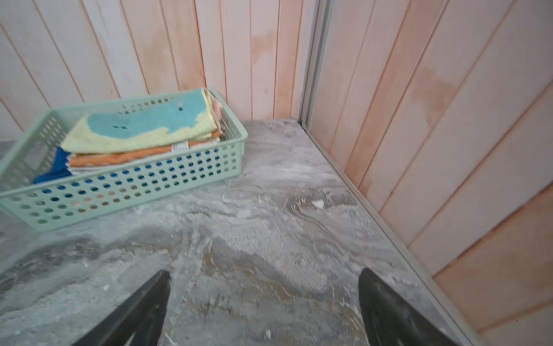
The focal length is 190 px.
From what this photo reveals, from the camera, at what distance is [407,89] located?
0.995ft

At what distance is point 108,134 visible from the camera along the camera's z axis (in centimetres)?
35.7

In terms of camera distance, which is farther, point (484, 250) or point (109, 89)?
point (109, 89)

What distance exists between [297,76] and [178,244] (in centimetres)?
48.3

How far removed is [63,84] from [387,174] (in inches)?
27.35

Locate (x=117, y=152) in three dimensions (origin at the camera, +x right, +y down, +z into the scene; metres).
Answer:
(-0.256, -0.029, 0.341)

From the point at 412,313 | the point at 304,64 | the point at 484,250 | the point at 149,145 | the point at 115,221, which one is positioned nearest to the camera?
the point at 412,313

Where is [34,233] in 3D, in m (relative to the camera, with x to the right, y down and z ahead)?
(-0.332, 0.087, 0.280)

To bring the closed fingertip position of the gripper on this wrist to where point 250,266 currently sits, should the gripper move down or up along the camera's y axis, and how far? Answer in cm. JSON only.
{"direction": "down", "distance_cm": 6.9}

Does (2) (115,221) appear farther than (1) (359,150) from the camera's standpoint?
No

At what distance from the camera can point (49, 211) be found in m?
0.265

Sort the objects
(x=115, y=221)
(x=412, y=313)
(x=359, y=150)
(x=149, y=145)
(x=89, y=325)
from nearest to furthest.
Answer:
(x=412, y=313), (x=89, y=325), (x=115, y=221), (x=149, y=145), (x=359, y=150)

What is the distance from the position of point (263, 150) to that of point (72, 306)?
1.208 feet

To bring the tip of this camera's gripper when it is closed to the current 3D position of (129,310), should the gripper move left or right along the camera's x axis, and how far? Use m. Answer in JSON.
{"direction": "left", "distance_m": 0.046}

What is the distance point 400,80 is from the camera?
0.313 meters

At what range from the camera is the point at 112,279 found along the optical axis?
0.239 m

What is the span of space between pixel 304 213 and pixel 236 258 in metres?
0.129

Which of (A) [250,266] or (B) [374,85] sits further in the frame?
(B) [374,85]

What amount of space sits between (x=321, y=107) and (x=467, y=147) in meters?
0.334

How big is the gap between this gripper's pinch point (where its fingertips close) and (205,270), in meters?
0.187

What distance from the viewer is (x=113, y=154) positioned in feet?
1.112

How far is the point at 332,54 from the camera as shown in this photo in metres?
0.456

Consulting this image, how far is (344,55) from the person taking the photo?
0.423 m

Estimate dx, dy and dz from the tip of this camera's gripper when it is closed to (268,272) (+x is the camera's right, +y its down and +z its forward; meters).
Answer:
(0.007, 0.075, 0.157)

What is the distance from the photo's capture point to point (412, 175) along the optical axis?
31.1cm

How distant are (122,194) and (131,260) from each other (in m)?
0.096

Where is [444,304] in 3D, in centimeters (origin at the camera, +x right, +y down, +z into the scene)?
(24.0, 16.6, 25.6)
